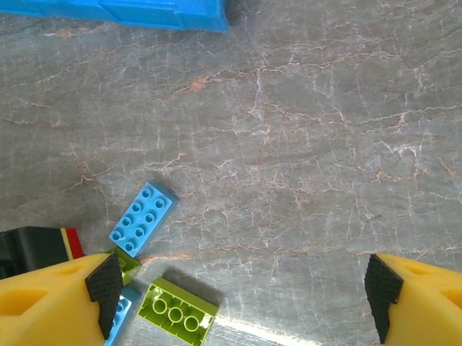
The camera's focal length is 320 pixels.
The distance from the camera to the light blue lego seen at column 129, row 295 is 11 inches.
